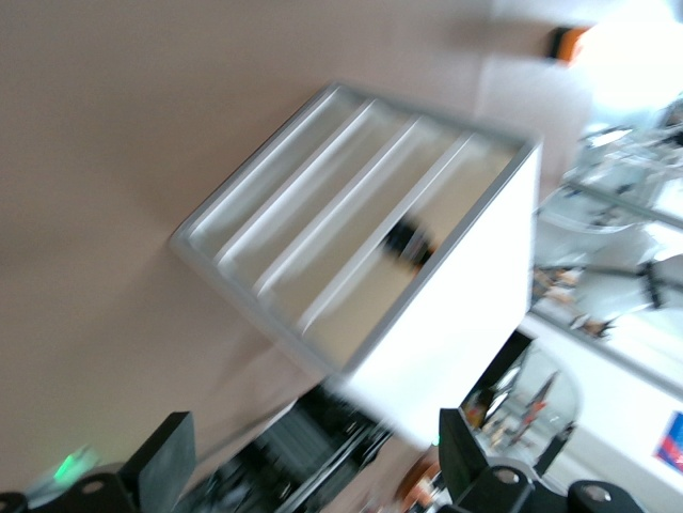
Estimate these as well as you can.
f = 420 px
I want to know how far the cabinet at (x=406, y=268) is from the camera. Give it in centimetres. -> 37.2
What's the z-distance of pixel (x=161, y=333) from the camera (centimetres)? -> 52.5
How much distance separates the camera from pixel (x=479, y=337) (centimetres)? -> 50.2
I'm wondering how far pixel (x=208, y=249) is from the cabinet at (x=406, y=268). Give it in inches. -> 9.1
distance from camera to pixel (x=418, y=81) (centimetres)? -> 66.2
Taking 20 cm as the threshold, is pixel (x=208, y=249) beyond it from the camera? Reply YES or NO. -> YES
